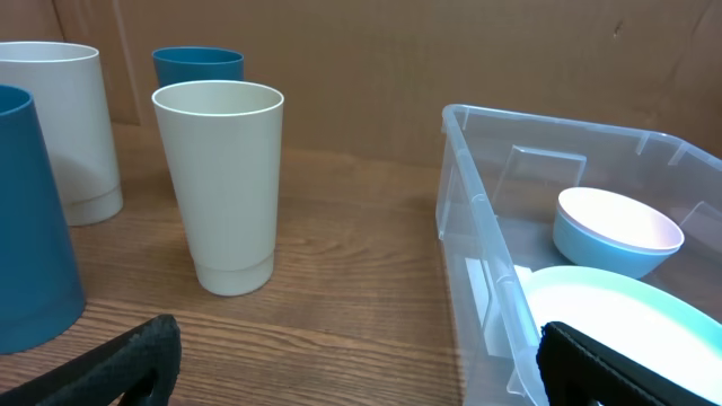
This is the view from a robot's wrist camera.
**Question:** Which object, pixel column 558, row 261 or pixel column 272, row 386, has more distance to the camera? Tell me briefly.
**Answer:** It's pixel column 558, row 261.

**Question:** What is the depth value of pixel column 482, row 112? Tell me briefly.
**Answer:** The camera is 42.3 cm from pixel column 482, row 112.

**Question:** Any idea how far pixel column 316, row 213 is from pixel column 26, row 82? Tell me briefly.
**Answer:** Around 28.8 cm.

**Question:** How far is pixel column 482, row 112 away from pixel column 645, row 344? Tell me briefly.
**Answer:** Around 27.1 cm.

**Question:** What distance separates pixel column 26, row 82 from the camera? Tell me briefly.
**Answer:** The depth is 29.4 cm.

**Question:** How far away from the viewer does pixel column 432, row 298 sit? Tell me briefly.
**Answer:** Around 34.5 cm.

